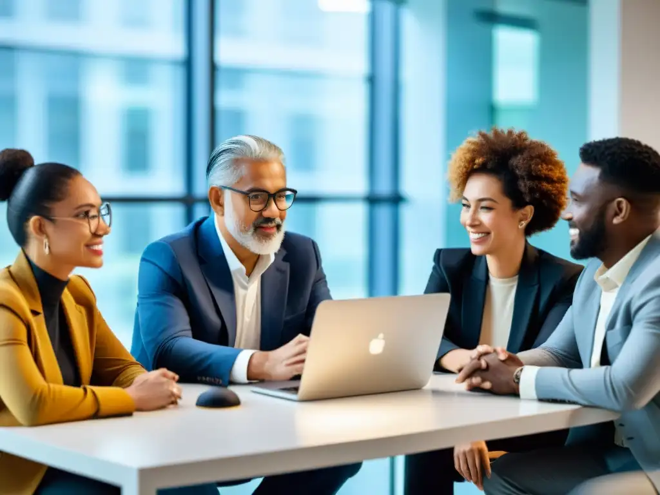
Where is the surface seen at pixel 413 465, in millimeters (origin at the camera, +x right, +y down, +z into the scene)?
(252, 656, 3062)

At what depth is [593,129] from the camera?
6.70 meters

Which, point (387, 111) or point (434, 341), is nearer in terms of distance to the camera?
point (434, 341)

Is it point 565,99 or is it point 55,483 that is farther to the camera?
point 565,99

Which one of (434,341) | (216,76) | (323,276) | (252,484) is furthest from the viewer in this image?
(216,76)

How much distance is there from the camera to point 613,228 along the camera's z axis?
2678 mm

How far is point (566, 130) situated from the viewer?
7.16 meters

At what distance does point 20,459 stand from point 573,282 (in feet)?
5.86

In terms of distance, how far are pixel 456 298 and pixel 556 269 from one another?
33cm

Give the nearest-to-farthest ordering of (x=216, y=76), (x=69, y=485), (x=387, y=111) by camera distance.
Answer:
(x=69, y=485)
(x=216, y=76)
(x=387, y=111)

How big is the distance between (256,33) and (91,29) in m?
1.37

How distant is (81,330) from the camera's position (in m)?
2.50

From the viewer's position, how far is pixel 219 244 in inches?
121

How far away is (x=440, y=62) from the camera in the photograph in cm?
754

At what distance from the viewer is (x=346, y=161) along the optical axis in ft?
26.1

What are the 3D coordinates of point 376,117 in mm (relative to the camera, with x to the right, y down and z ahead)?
(358, -1010, 7895)

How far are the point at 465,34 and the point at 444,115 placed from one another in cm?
61

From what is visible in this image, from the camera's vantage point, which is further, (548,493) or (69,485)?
(548,493)

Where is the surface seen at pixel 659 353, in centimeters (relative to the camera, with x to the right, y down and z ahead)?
(78, 25, 242)

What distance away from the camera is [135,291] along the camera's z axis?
22.6 ft

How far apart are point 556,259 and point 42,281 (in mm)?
1688

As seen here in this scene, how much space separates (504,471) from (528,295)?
0.63m

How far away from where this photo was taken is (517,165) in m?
3.29
